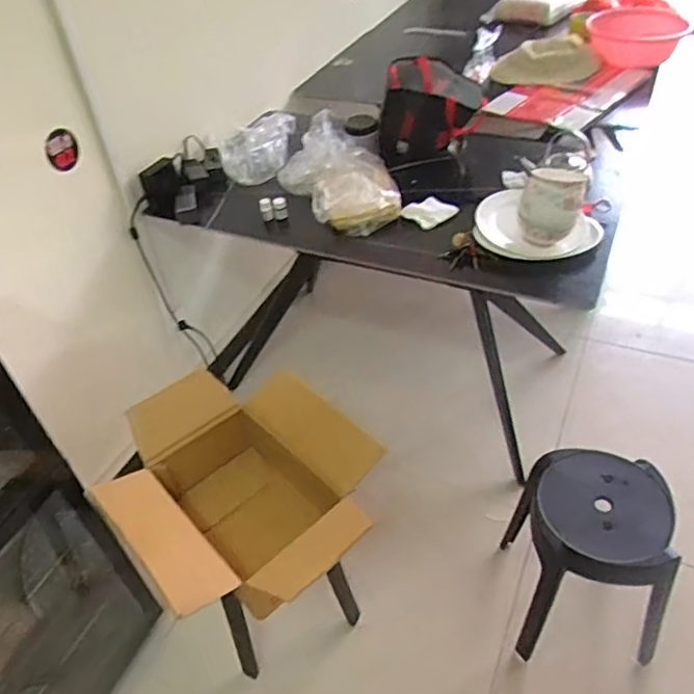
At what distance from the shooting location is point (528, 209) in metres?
1.314

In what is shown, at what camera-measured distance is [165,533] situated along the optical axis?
3.492 ft

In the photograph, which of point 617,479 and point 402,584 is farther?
point 402,584

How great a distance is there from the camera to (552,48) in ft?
6.395

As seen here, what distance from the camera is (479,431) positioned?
171.5cm

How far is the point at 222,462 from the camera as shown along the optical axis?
4.318 ft

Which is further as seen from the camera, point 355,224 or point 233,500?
point 355,224

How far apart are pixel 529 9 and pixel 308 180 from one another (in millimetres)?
1503

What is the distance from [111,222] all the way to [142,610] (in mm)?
975

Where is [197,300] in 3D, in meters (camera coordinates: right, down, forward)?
(-0.447, -0.139, 1.846)

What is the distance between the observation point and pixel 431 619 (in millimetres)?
1484

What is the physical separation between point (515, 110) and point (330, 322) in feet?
2.948

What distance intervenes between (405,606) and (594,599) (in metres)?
0.454

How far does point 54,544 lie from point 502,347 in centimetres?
133.4

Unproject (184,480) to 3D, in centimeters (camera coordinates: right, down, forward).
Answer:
(-33.7, 27.7, 127.6)

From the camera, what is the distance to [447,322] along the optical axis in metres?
1.731

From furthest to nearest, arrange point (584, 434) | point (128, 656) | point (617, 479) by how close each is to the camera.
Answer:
point (584, 434) > point (128, 656) > point (617, 479)

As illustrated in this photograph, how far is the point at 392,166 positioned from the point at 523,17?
4.110 ft

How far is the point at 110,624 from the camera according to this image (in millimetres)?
1465

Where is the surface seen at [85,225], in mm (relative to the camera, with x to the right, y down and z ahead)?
(-676, -313, 1591)

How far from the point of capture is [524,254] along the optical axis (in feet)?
4.329

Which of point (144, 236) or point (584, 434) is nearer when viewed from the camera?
point (144, 236)

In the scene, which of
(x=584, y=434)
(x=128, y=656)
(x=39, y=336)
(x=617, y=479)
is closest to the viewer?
(x=617, y=479)
